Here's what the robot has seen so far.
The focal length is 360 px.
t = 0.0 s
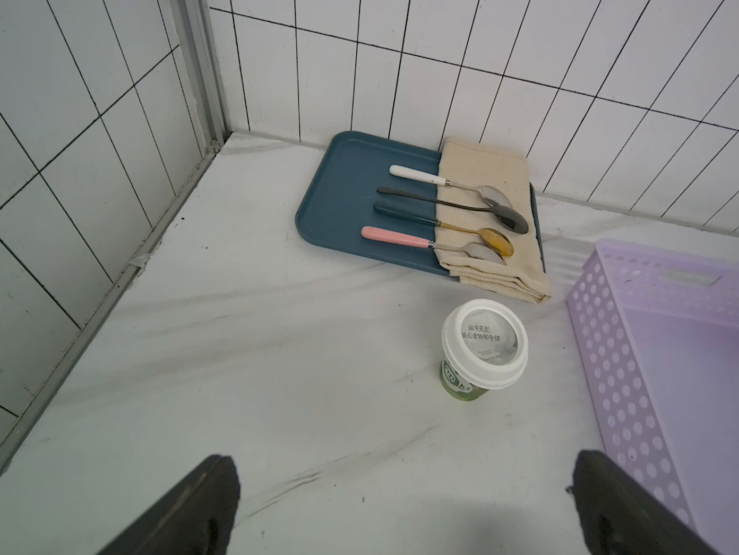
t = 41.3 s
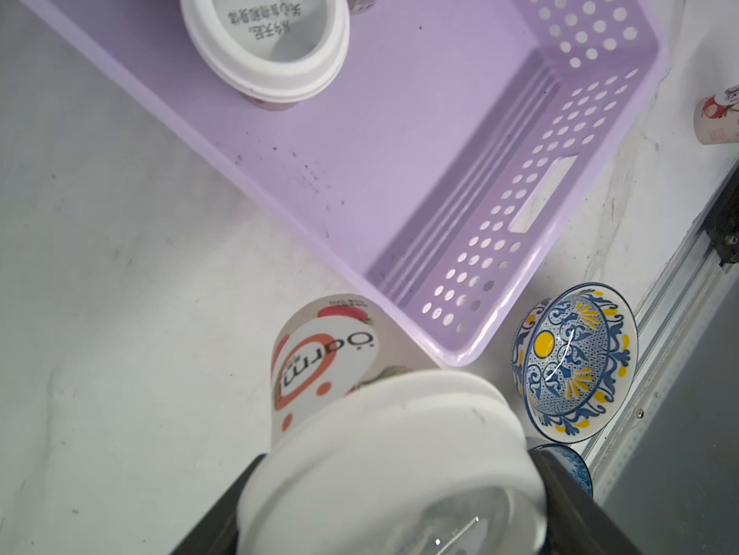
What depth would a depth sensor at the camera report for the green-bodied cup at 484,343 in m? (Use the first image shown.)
0.299 m

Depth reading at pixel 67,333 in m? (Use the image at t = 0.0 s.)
0.364 m

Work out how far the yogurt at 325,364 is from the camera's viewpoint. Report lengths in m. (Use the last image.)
0.090 m

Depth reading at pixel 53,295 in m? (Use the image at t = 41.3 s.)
0.210 m

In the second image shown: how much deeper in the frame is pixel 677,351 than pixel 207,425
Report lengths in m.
0.145 m

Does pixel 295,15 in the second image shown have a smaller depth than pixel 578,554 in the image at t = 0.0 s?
Yes

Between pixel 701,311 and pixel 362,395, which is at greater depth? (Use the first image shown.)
Pixel 701,311

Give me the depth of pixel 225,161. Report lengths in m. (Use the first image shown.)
0.493 m

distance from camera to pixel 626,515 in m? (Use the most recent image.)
0.393 m

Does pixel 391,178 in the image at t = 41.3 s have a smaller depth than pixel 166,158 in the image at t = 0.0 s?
Yes

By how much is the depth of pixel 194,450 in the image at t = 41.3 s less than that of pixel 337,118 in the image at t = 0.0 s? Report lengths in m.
0.281 m

